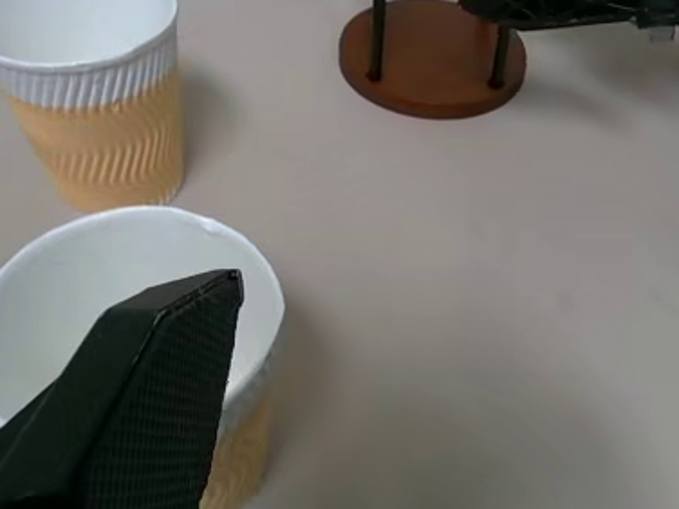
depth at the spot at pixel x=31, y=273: 181 millimetres
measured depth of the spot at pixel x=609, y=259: 293 millimetres
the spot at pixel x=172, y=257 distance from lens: 198 millimetres
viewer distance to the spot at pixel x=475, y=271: 292 millimetres
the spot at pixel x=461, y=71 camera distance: 362 millimetres
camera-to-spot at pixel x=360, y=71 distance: 359 millimetres
